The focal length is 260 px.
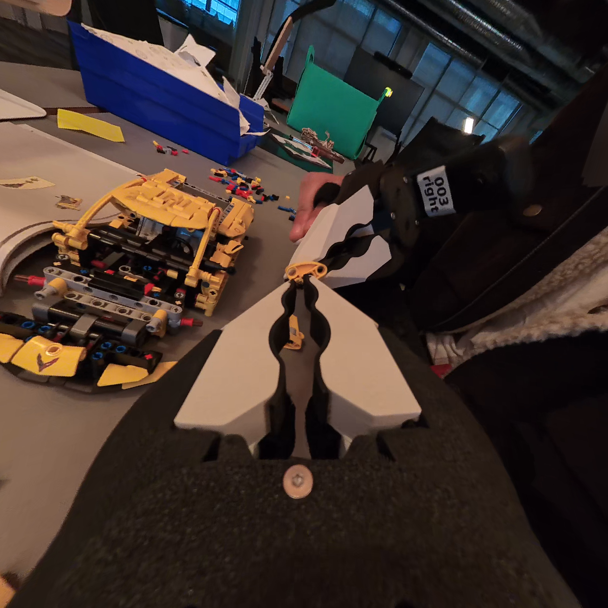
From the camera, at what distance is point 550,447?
192 millimetres

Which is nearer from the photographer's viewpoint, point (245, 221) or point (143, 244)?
point (143, 244)

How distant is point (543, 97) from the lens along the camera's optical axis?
472.5 cm

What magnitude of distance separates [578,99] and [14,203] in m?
0.518

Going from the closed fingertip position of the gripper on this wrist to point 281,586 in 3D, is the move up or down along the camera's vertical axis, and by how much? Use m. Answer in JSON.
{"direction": "down", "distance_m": 0.057}

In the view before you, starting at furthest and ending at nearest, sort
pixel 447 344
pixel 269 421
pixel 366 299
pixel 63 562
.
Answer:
pixel 447 344 → pixel 366 299 → pixel 269 421 → pixel 63 562

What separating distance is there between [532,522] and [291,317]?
0.836 ft

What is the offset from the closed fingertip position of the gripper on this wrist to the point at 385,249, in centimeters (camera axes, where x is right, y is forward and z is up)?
(6.8, 6.0, 3.1)

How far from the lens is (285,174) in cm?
65.4

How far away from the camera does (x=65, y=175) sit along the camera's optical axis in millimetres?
285

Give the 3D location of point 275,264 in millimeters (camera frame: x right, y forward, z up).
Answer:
(-37, 333, 51)

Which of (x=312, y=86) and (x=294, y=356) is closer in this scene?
(x=294, y=356)

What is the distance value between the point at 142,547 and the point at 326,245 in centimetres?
15.7

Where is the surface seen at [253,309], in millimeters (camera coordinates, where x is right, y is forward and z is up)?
(-21, 105, -2)

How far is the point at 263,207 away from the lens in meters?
0.448

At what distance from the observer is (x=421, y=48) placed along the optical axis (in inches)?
196.79

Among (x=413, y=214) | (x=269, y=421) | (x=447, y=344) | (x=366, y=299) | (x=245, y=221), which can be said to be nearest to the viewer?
(x=269, y=421)

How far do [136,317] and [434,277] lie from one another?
33.6cm

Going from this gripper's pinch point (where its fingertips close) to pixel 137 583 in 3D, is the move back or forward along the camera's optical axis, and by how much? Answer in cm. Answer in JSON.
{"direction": "back", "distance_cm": 11.4}

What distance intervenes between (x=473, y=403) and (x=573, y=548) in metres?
0.107

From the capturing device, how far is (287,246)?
380 mm

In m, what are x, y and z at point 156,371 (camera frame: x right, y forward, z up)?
(-0.098, 0.169, -0.045)

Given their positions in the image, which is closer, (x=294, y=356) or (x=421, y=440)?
(x=421, y=440)

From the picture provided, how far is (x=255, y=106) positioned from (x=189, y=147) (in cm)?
22.2

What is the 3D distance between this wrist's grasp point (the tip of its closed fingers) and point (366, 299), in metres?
0.182

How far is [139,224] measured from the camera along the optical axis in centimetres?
23.0

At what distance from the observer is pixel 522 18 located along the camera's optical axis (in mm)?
3669
